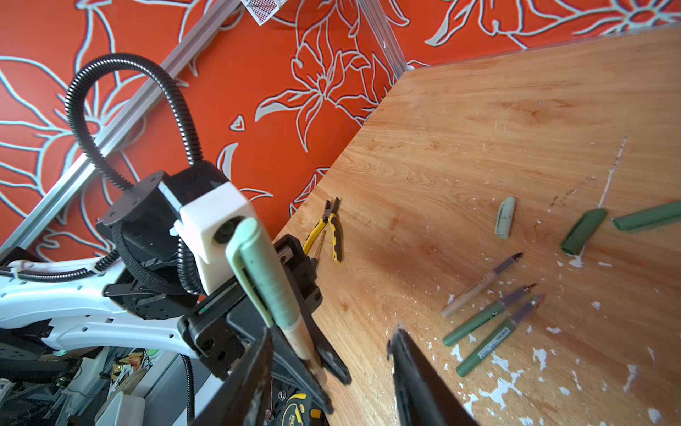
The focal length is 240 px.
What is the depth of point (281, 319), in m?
0.112
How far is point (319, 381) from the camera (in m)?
0.139
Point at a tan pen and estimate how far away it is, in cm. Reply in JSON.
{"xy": [462, 299], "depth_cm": 30.8}
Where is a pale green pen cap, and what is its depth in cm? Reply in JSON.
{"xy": [504, 216], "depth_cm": 32.6}
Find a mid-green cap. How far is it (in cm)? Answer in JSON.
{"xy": [585, 227], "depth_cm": 26.8}
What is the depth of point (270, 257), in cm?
9.5
